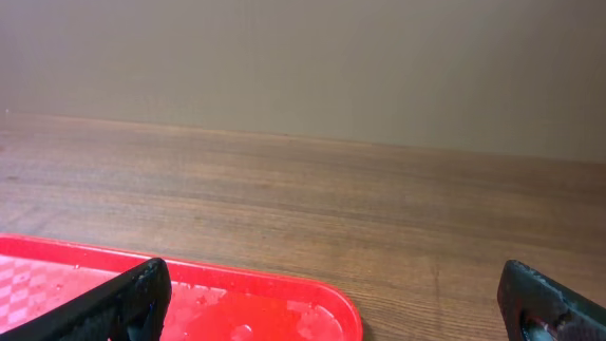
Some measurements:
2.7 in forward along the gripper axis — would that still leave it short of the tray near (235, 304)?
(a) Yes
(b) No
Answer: a
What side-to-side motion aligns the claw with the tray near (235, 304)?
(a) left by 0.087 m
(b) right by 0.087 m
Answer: a
